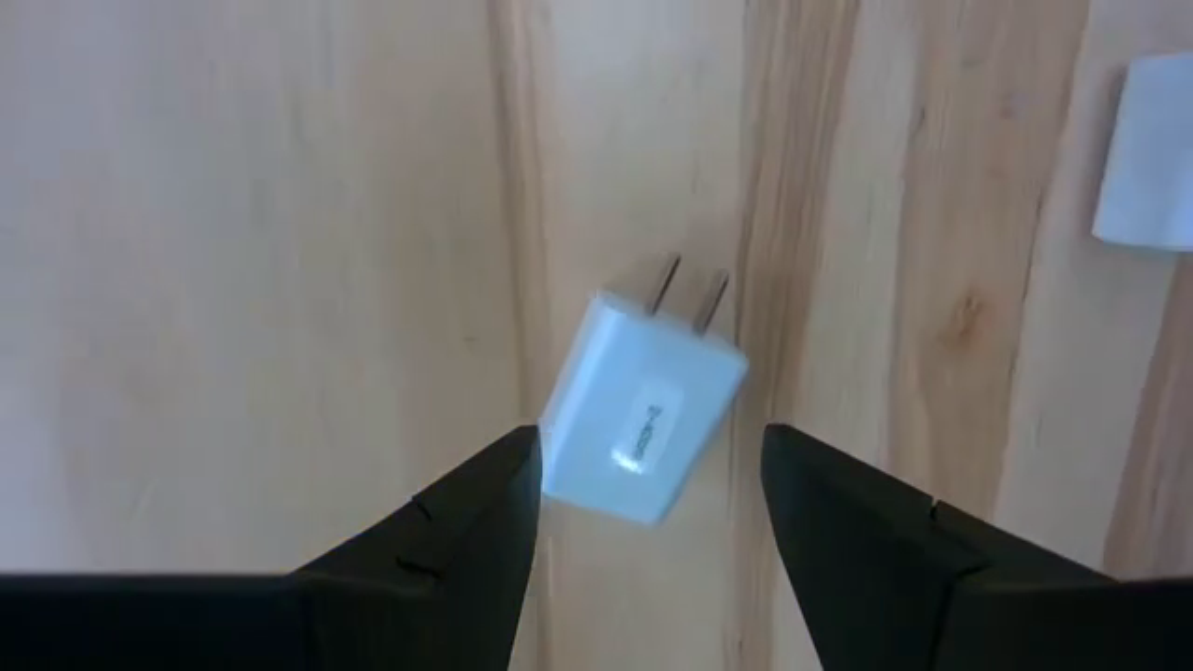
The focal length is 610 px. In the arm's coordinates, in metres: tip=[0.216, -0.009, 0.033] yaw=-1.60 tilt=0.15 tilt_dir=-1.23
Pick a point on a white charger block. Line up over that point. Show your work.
White charger block: at (1145, 204)
Where the gripper would land: (635, 403)
Error right in the image ≈ 0.127 m
Error up in the image ≈ 0.040 m
Image right, in the arm's axes = (cos(yaw), sin(yaw)) = (cos(-1.60), sin(-1.60)) = (-0.029, -1.000)
Image up, in the arm's axes = (-sin(yaw), cos(yaw)) = (1.000, -0.029)
Move = error right × image right + error up × image up = 0.127 × (-0.029, -1.000) + 0.040 × (1.000, -0.029) = (0.036, -0.128) m
New position = tip + move = (0.216, -0.009) + (0.036, -0.128) = (0.252, -0.137) m
Distance to move = √(0.036² + (-0.128)²) = 0.133 m
Lined up already (within 0.02 m)? 0.133 ≥ 0.02, so no
